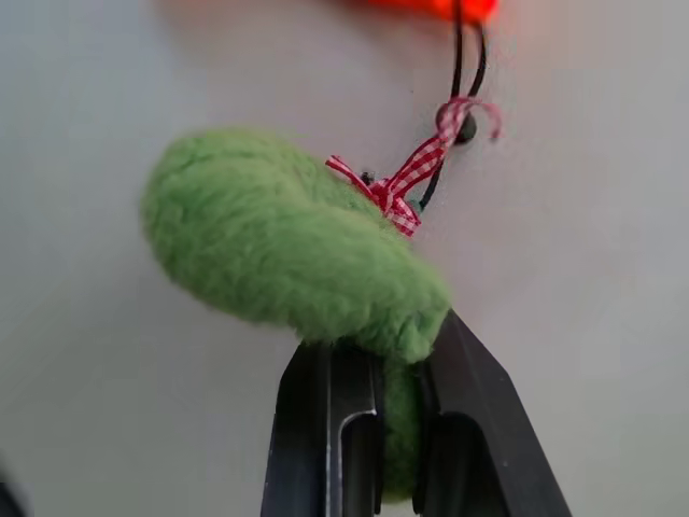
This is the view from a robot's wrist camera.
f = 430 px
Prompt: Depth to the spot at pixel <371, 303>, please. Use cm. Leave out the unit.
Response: 6.1

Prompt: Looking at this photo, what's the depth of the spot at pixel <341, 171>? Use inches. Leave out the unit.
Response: 3.6

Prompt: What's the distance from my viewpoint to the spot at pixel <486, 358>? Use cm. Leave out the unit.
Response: 6.8

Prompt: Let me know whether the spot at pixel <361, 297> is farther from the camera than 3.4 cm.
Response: yes

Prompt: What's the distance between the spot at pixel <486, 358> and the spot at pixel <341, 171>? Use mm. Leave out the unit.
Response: 48

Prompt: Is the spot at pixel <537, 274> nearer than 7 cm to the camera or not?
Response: no

